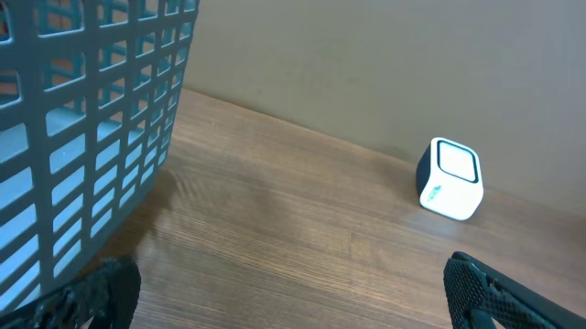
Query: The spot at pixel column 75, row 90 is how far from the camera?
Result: About 14.2 cm.
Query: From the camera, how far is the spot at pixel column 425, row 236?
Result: Somewhere near 43.2 cm.
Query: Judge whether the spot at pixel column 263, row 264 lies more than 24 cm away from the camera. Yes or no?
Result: Yes.
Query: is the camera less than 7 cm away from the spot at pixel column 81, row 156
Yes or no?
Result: No.
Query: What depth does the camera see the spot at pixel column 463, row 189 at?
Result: It's roughly 46.9 cm from the lens.
